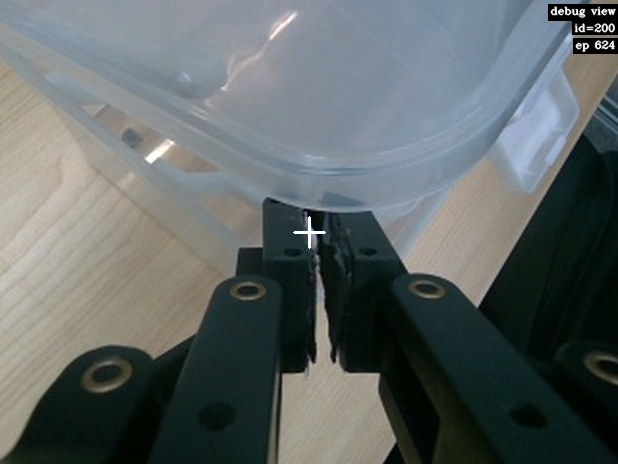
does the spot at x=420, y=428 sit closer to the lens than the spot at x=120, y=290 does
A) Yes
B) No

A)

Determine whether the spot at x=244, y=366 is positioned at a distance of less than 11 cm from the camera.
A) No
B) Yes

B)

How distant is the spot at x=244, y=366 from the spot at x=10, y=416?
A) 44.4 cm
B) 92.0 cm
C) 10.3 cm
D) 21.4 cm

D)

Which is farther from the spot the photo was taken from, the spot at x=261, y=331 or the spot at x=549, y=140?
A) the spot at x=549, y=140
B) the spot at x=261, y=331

A)

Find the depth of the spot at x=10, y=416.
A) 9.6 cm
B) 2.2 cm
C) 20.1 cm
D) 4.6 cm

C)

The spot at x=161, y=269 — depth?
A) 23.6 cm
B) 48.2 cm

A)

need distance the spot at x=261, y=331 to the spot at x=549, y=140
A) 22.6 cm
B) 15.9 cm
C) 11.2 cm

A)

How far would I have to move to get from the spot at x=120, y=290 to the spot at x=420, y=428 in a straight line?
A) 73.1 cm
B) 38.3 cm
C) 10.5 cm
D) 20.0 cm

D)

